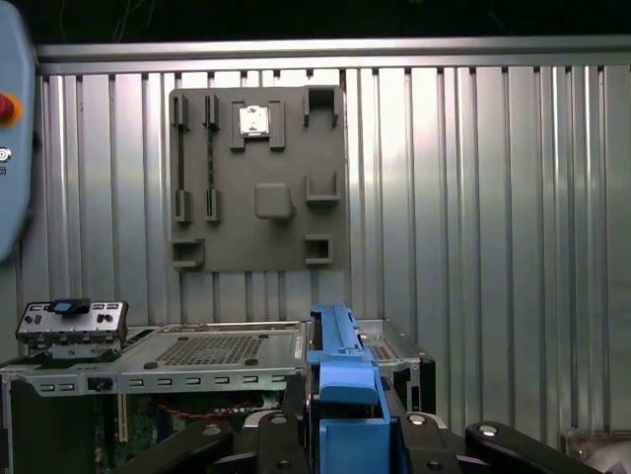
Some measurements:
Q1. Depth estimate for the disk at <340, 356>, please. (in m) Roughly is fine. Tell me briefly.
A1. Estimated at 0.14 metres.

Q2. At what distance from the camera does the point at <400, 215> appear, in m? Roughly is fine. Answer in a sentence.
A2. The depth is 0.48 metres.

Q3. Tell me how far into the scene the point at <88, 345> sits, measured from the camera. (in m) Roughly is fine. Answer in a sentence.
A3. The camera is 0.34 metres from the point at <88, 345>.

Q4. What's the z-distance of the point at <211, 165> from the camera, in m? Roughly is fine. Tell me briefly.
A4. Estimated at 0.46 metres.

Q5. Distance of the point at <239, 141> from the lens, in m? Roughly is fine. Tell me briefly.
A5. Maybe 0.45 metres.

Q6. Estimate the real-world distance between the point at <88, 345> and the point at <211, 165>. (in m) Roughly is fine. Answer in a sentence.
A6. It comes to 0.23 metres.

